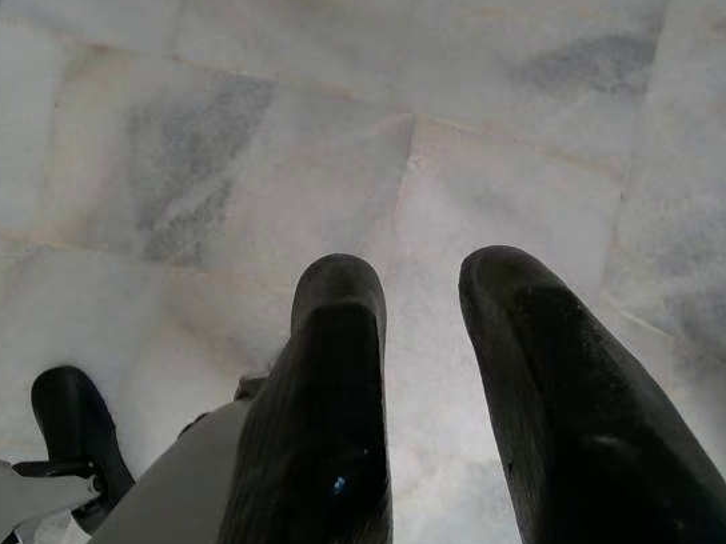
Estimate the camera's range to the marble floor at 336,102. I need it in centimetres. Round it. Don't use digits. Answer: Sixty-seven centimetres.
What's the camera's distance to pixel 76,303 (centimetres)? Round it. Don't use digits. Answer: Sixty-four centimetres.
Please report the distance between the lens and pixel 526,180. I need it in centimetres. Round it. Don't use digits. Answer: Sixty-eight centimetres.
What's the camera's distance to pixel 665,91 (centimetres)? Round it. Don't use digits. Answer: Sixty-nine centimetres.
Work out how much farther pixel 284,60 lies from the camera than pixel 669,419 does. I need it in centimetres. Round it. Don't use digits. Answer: Sixty-one centimetres.
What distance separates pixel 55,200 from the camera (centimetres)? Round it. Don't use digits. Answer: Sixty-five centimetres.
